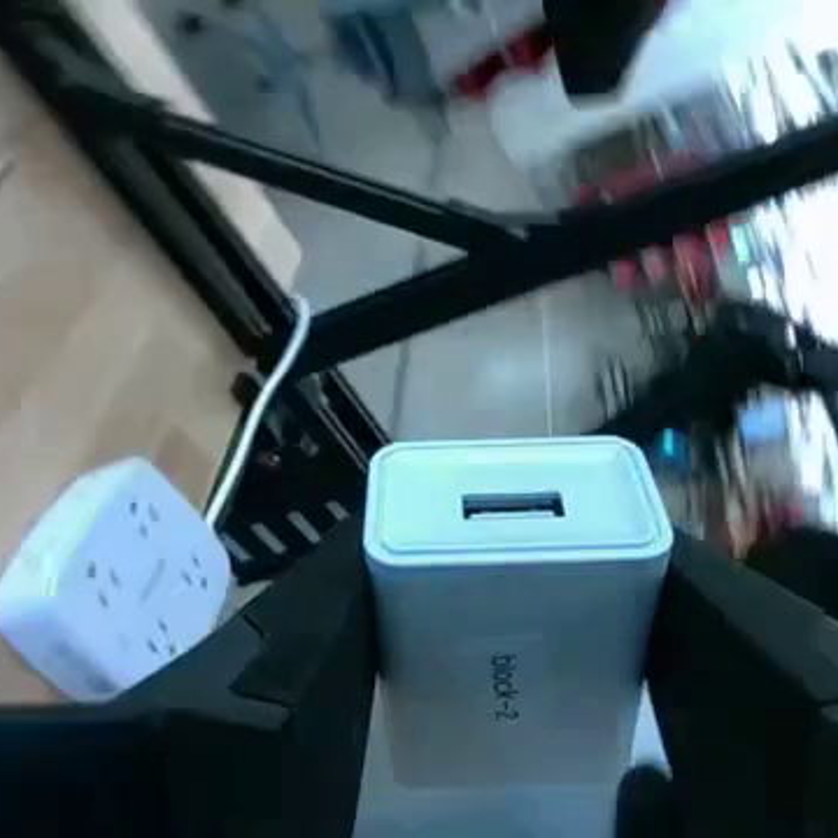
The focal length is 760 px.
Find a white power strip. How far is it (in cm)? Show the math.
Position in the image: (108, 597)
Edges: (32, 665), (192, 506)
Size in the image = √((192 - 32)² + (665 - 506)²) = 226 px
Real size ≈ 11.1 cm
Depth = focal length · real size / size in the image = 760 · 11.1 / 226 = 37.3 cm
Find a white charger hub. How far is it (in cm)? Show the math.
Position in the image: (515, 524)
Edges: (378, 616), (652, 608)
Size in the image = √((652 - 378)² + (616 - 608)²) = 274 px
Real size ≈ 3.3 cm
Depth = focal length · real size / size in the image = 760 · 3.3 / 274 = 9.2 cm
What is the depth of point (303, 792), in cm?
6.5
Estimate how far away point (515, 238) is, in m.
0.508
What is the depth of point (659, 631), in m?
0.093
